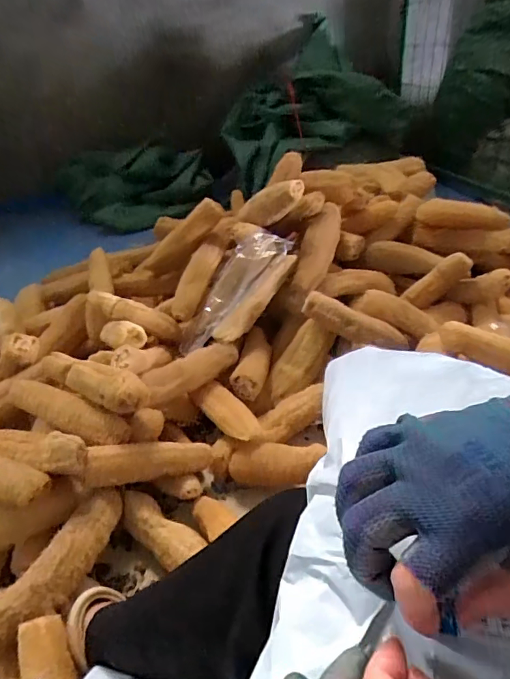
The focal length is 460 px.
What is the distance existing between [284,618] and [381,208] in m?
1.18

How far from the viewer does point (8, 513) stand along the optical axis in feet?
2.25

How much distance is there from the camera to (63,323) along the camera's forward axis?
1182 millimetres

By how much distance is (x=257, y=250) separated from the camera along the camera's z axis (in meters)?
1.04

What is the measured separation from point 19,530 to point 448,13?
2.71 meters

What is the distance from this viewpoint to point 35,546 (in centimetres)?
75.7

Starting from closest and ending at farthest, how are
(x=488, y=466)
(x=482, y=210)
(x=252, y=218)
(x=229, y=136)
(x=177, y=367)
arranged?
(x=488, y=466) → (x=177, y=367) → (x=252, y=218) → (x=482, y=210) → (x=229, y=136)

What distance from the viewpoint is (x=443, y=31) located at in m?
2.25

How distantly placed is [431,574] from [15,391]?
837 millimetres

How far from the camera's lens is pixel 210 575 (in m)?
0.38

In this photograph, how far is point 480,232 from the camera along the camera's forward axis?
50.58 inches

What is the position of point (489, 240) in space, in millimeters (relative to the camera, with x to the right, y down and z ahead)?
(643, -271, 1273)

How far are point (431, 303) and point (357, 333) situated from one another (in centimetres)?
28.3

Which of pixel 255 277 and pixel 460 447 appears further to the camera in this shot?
pixel 255 277

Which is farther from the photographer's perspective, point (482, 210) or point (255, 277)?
point (482, 210)

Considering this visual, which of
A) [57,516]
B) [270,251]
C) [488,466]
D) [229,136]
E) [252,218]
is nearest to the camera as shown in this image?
[488,466]

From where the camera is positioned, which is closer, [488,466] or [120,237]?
[488,466]

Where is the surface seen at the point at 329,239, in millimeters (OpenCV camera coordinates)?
(174, -235, 1089)

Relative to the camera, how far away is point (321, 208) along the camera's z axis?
44.66 inches

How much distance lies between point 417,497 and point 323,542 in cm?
9.8

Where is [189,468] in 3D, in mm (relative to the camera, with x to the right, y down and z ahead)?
(-115, 228, 816)

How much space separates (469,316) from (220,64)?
170.7cm

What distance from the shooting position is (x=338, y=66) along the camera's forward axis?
97.57 inches
